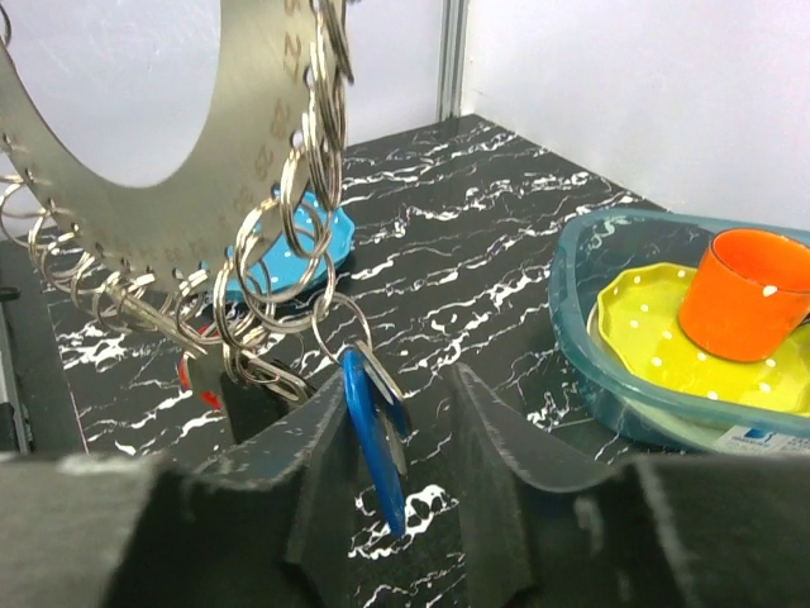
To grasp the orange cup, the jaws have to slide right.
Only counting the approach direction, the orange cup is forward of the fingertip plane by 17.1 cm.
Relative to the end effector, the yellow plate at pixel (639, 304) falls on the right.
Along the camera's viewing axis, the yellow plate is 48.0 cm out.
